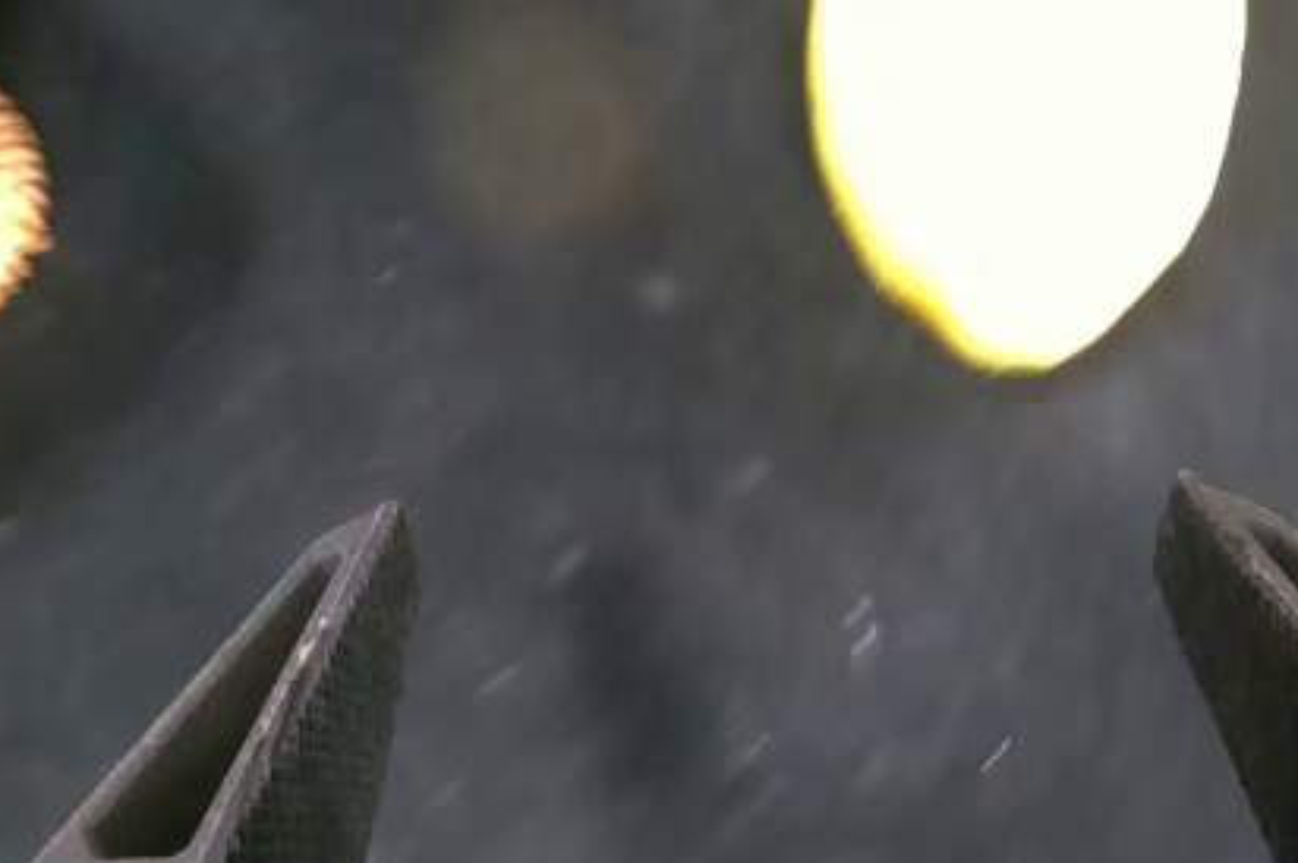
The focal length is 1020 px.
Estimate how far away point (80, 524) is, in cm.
16.8
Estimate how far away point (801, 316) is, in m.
0.190
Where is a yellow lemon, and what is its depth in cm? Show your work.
Location: (1016, 114)
Endpoints: (830, 185), (1214, 185)
Apparent size = 1214 - 830 = 384 px
Real size ≈ 6.2 cm
Distance from the camera = focal length × real size / apparent size = 1020 × 6.2 / 384 = 16.5 cm
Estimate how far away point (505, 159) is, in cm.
18.2
